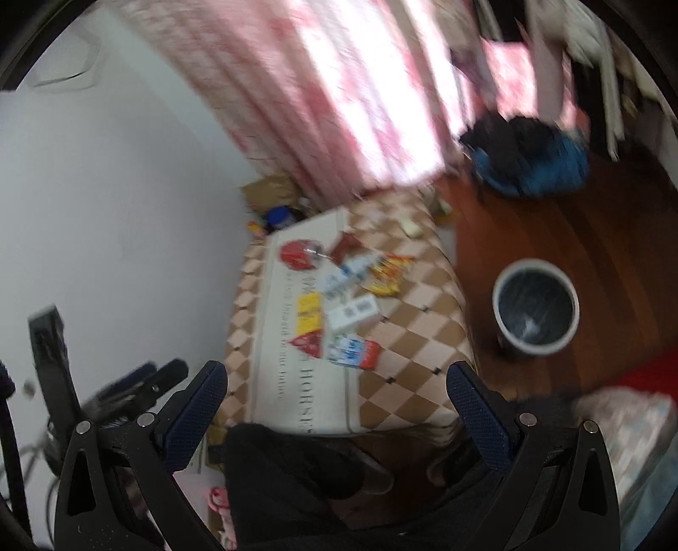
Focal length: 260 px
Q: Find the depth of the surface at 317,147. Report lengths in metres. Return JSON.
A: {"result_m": 1.006}
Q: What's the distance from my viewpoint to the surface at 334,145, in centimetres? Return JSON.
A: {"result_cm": 106.4}
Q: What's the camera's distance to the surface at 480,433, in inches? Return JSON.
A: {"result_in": 2.9}
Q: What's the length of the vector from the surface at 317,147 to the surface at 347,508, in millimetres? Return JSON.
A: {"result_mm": 1389}
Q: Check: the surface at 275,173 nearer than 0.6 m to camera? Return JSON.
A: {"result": false}
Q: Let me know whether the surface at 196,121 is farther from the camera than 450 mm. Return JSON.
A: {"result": true}
